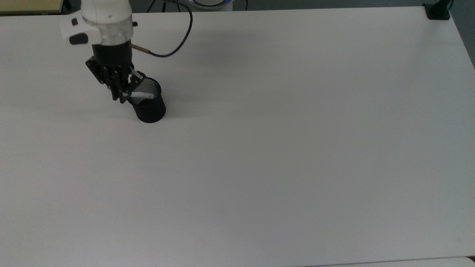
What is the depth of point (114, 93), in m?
0.758
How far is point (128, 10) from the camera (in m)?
0.595
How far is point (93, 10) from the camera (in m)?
0.563
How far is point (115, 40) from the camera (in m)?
0.609
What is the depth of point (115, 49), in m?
0.632
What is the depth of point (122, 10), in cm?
58.1
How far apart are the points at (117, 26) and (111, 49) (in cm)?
5.6
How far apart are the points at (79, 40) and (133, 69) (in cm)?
12.8
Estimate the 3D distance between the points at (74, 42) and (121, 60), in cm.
9.2
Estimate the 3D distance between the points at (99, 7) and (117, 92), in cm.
24.4
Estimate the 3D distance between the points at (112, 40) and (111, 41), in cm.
0.2
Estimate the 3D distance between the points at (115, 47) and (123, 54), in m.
0.023
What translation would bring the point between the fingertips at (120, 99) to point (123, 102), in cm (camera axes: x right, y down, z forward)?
1.0, 0.8, -0.6
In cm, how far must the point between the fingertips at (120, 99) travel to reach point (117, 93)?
1.7
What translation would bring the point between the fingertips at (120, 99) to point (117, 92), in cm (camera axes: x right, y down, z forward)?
-0.3, -1.4, -1.1
